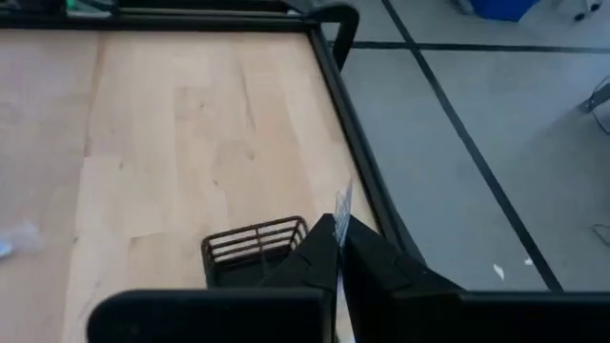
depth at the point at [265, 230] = 31 centimeters
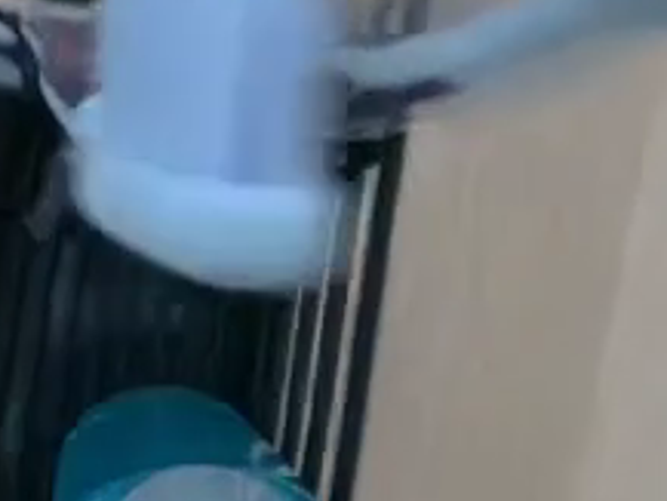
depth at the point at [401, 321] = 23 centimeters
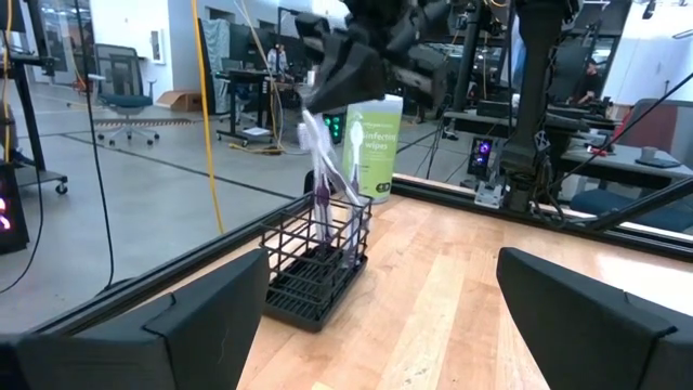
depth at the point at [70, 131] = 394 centimeters
